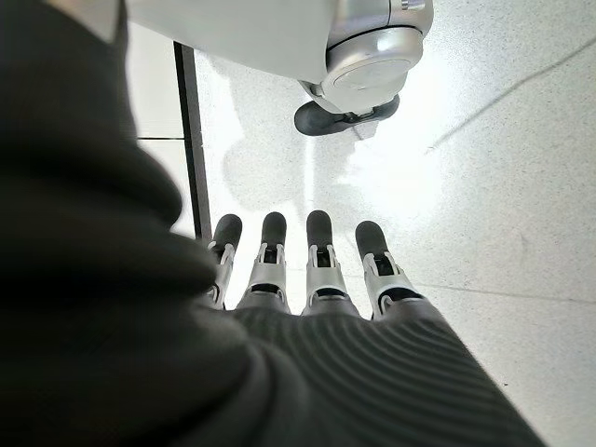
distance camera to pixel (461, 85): 0.450 metres.
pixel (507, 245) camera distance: 0.493 metres.
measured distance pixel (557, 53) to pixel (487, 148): 0.157 metres.
